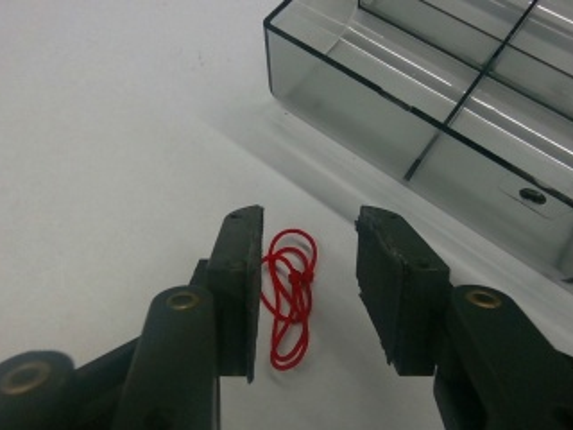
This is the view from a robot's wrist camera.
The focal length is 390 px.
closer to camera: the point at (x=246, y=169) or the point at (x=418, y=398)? the point at (x=418, y=398)
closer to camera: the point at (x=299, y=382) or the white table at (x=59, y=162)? the point at (x=299, y=382)
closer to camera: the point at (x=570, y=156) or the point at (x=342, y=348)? the point at (x=342, y=348)
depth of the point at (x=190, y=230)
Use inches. 5.6 inches
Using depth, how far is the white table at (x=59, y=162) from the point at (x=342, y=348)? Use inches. 5.0 inches
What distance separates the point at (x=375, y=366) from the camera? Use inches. 4.9 inches
